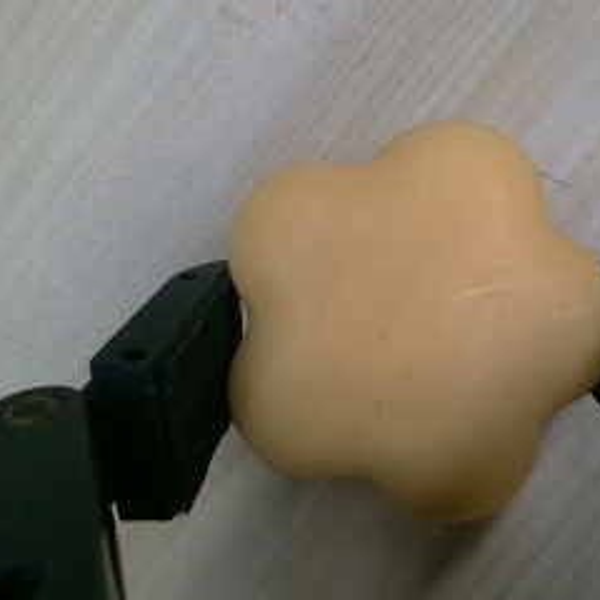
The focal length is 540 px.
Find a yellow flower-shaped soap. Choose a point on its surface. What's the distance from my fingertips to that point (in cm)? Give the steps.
Where the fingertips would meet: pixel (431, 310), depth: about 11.2 cm
Yellow flower-shaped soap: pixel (431, 308), depth: about 7.9 cm
Forward = object depth - fingertip depth = 7.9 - 11.2 = -3.3 cm
Right of the fingertips: about -0.3 cm
Down from the fingertips: about -0.1 cm
Straight-line distance = sqrt(forward^2 + right^2 + down^2) = sqrt((-3.3)^2 + (-0.3)^2 + (-0.1)^2) = 3.3 cm
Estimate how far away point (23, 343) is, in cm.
11.5
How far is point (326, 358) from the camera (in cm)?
7.9
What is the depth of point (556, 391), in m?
0.082
